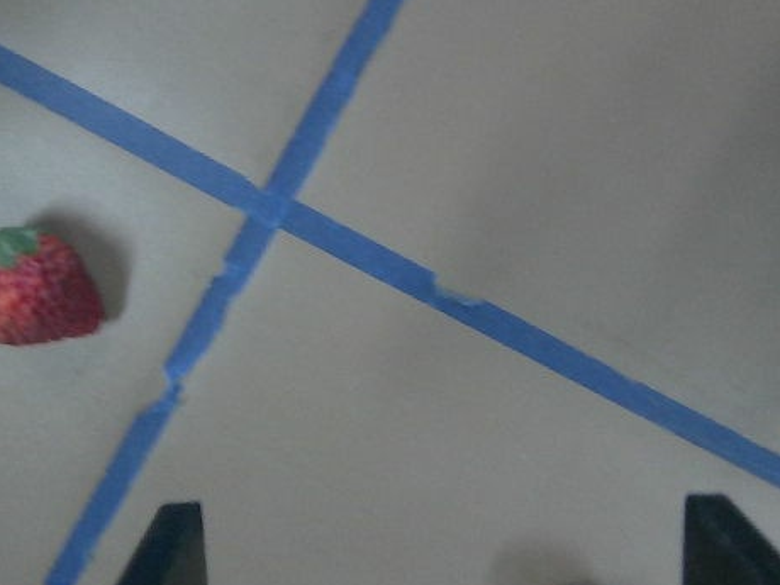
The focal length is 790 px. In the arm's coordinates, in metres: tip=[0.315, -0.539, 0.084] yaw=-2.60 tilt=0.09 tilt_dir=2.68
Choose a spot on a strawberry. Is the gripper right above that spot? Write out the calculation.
Strawberry: pixel (27, 285)
Where the gripper would land: (407, 370)
Gap right in the picture ≈ -0.101 m
Gap up in the picture ≈ 0.038 m
Picture right, in the arm's axes = (cos(yaw), sin(yaw)) = (cos(-2.60), sin(-2.60)) = (-0.857, -0.516)
Picture up, in the arm's axes = (-sin(yaw), cos(yaw)) = (0.516, -0.857)
Move = gap right · picture right + gap up · picture up = -0.101 · (-0.857, -0.516) + 0.038 · (0.516, -0.857) = (0.106, 0.020) m
Goal = tip + move = (0.315, -0.539) + (0.106, 0.020) = (0.421, -0.519) m
Distance to move = √(0.106² + 0.020²) = 0.108 m
Lined up (within 0.02 m)? 0.108 ≥ 0.02, so no
